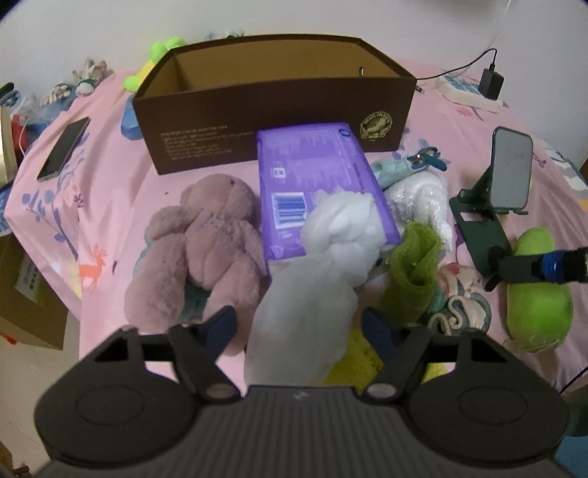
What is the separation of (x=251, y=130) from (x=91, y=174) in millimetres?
272

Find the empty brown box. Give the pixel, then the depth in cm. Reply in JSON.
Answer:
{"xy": [276, 107], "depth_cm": 24.8}

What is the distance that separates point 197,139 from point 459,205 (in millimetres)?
309

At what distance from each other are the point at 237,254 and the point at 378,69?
34.1 centimetres

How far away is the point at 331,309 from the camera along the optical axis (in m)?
0.142

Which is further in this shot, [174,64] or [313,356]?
[174,64]

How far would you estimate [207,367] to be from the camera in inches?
2.70

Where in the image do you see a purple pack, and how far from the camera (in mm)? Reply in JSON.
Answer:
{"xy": [315, 172], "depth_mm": 225}

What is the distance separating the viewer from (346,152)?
237 mm

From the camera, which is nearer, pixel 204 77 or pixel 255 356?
pixel 255 356

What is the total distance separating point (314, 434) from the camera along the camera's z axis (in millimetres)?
45

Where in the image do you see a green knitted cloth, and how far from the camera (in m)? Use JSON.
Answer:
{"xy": [411, 272], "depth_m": 0.175}

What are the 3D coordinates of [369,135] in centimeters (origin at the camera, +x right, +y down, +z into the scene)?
(8.2, -13.3, 31.0)

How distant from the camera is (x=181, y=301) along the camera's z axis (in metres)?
0.154

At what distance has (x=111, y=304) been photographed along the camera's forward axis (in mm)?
209

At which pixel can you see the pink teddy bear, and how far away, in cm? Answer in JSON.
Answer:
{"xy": [206, 235], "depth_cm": 18.4}

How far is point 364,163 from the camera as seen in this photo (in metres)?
0.233

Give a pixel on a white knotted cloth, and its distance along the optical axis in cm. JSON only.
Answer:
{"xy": [323, 257], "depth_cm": 15.2}

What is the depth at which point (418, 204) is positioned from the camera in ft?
0.657

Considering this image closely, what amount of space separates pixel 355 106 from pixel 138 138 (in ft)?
1.117

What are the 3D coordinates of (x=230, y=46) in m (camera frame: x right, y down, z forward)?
(-0.114, -0.314, 0.340)

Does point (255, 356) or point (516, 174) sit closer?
point (255, 356)
